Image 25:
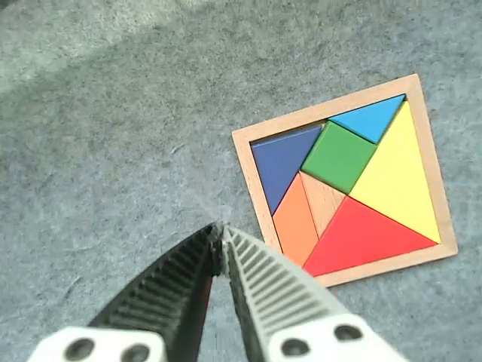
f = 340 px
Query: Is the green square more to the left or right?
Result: right
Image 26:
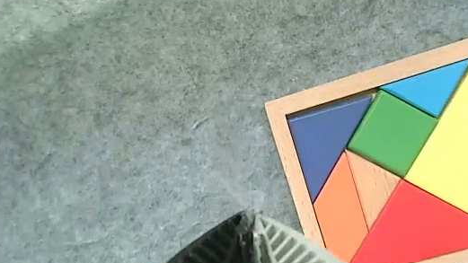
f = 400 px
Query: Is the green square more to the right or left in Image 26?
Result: right
